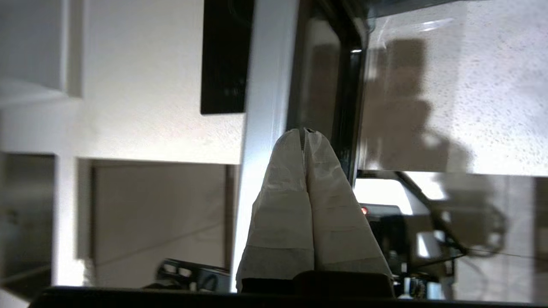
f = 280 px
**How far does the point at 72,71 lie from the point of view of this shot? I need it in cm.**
80.8 cm

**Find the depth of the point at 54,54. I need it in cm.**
78.4 cm

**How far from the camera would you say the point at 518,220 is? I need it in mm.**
933 mm

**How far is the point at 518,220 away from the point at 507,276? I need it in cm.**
20.8 cm

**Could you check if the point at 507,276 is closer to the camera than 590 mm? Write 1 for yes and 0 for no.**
0

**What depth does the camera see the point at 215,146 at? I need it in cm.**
57.5 cm

